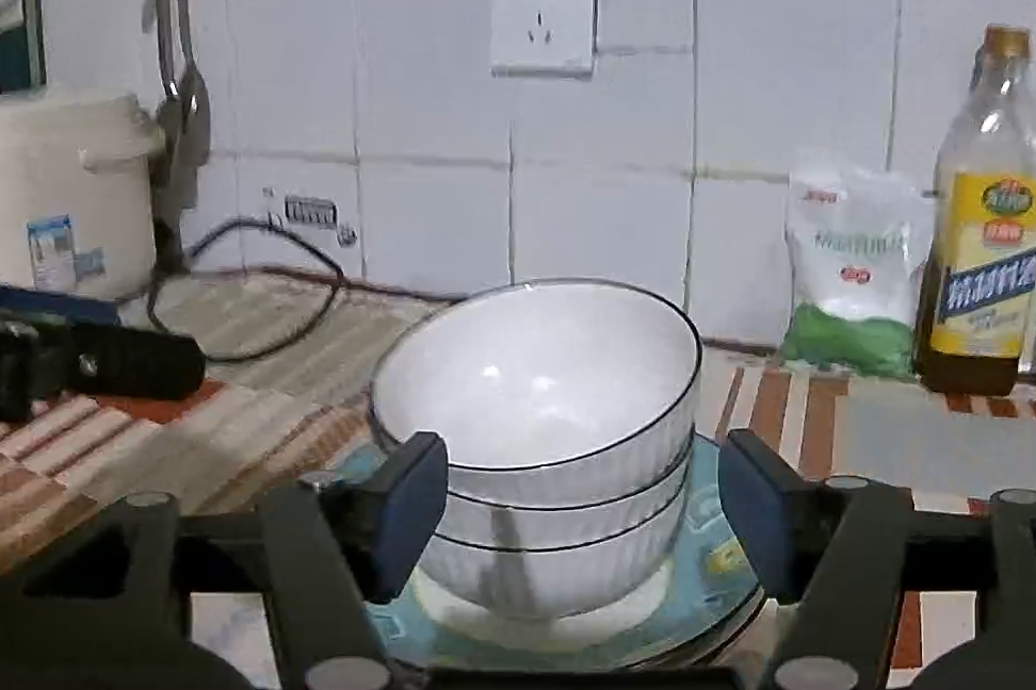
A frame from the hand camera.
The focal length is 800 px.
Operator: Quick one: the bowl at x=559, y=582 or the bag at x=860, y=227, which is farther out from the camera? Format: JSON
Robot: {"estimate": "bag"}
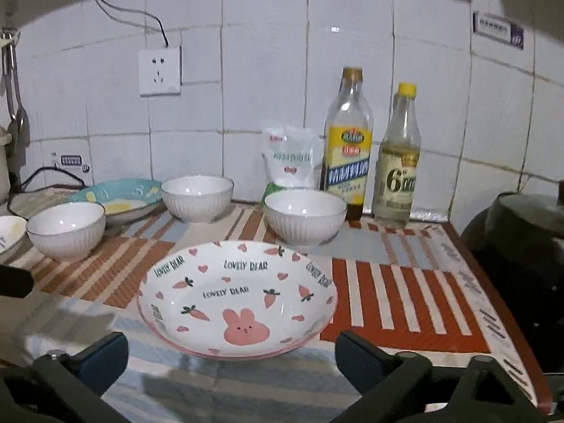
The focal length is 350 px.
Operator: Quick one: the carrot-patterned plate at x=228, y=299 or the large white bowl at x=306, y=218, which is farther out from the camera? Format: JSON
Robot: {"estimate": "large white bowl"}
